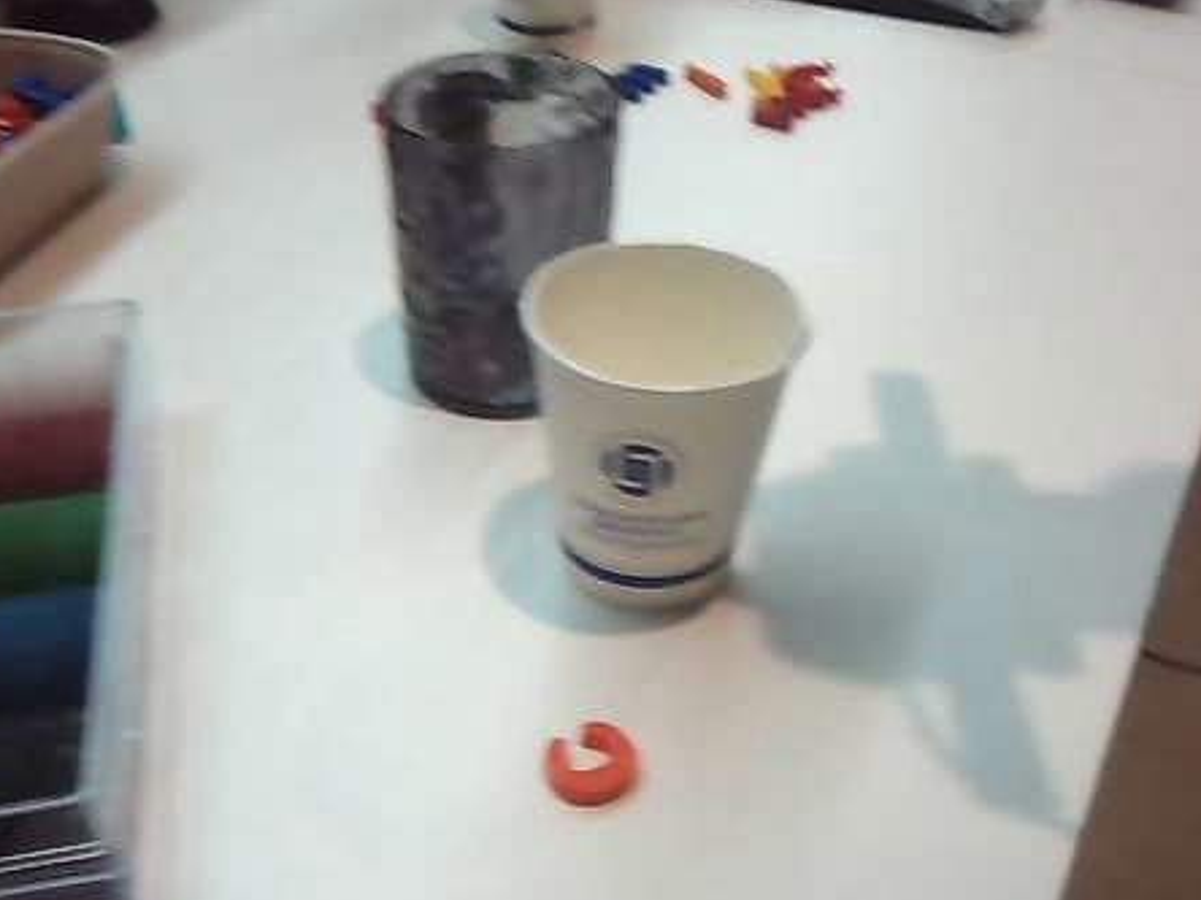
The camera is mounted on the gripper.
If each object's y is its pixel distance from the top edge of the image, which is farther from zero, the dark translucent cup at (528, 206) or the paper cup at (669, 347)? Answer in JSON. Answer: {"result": "the paper cup"}
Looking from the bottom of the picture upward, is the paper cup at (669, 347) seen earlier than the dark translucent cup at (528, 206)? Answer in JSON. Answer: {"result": "yes"}
